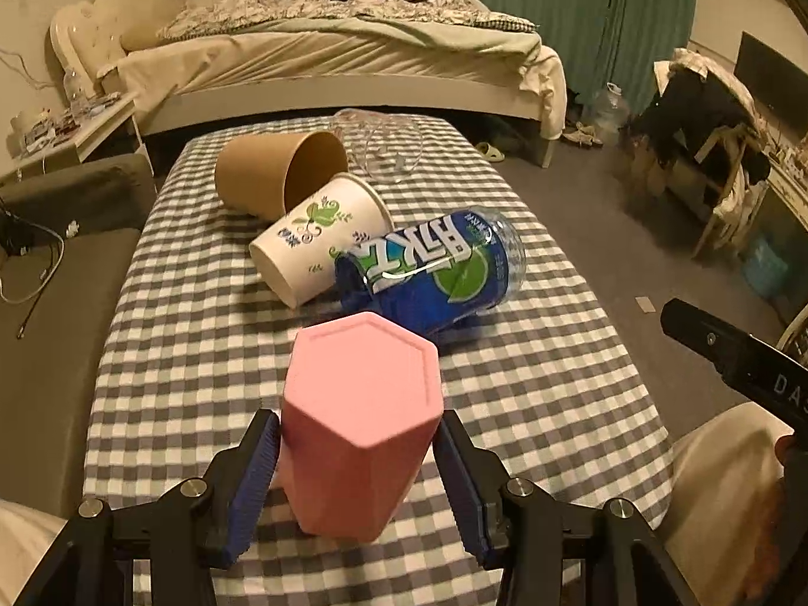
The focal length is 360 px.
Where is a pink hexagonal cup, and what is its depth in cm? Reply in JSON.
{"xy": [359, 424], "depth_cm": 9.6}
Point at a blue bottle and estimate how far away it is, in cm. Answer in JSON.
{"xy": [428, 272], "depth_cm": 18.5}
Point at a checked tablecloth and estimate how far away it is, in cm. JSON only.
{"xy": [544, 393], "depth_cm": 20.9}
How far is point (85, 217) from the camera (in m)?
0.633
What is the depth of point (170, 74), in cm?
99.9
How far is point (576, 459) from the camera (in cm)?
18.0
